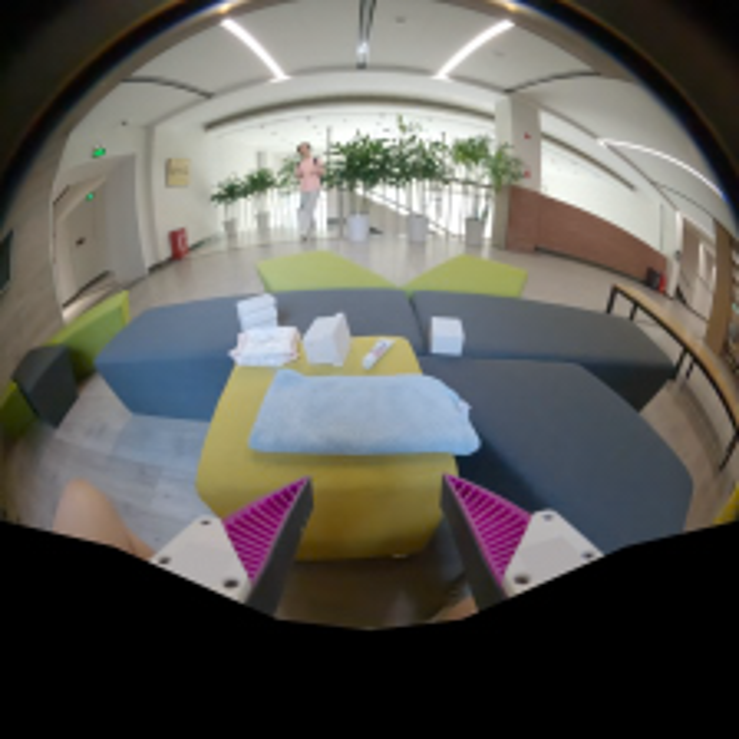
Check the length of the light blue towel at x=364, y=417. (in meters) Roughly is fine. 0.36 meters
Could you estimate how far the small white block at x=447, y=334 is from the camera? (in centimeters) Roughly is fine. 72 centimeters
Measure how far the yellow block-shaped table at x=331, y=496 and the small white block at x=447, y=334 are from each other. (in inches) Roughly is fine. 19 inches
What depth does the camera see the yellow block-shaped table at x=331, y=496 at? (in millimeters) 395 millimeters
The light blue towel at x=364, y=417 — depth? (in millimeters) 464 millimeters
